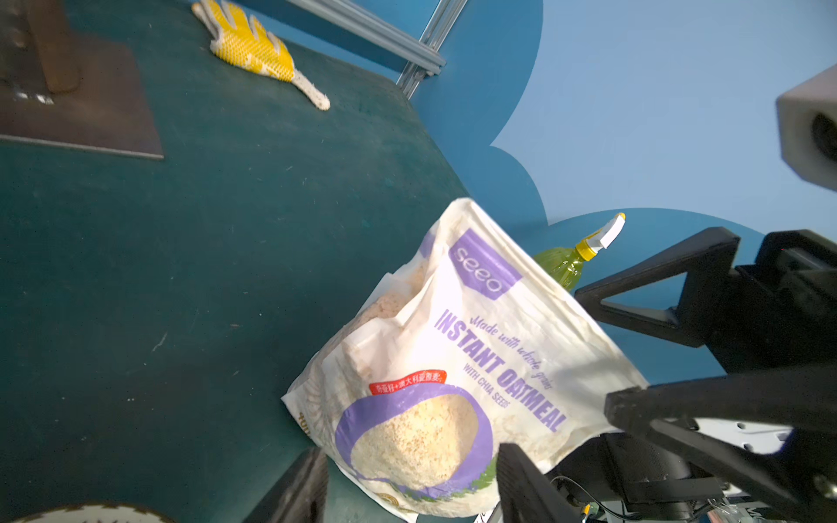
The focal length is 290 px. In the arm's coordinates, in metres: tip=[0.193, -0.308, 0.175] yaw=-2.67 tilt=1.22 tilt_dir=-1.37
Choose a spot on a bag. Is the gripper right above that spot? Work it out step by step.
Bag: pixel (469, 360)
Where the gripper would land: (275, 489)
Offset right in the picture ≈ 0.039 m
Offset up in the picture ≈ 0.041 m
Picture right, in the arm's axes = (cos(yaw), sin(yaw)) = (cos(-2.67), sin(-2.67)) = (-0.891, -0.454)
Picture up, in the arm's axes = (-sin(yaw), cos(yaw)) = (0.454, -0.891)
Move = offset right · picture right + offset up · picture up = 0.039 · (-0.891, -0.454) + 0.041 · (0.454, -0.891) = (-0.016, -0.054) m
Target = tip + move = (0.193, -0.308) + (-0.016, -0.054) = (0.177, -0.362) m
Length of the move = √((-0.016)² + (-0.054)²) = 0.056 m
Lined up (within 0.02 m)? 0.056 ≥ 0.02, so no
